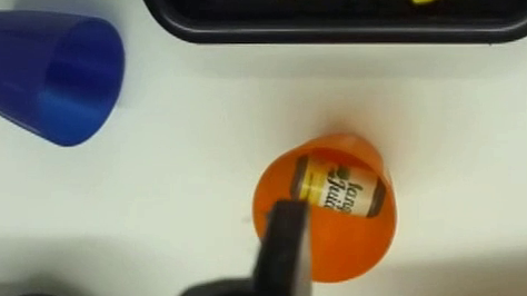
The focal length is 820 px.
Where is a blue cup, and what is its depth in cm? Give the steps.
Location: (38, 71)
Edge pixels: (8, 119), (61, 12)
Size in the image = sqrt((61 - 8)^2 + (119 - 12)^2) = 119 px
True size: about 6.8 cm
Depth = focal length * true size / size in the image = 820 * 6.8 / 119 = 46.9 cm
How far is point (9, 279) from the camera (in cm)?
56.3
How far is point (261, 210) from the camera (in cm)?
44.0
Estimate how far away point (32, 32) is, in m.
0.454
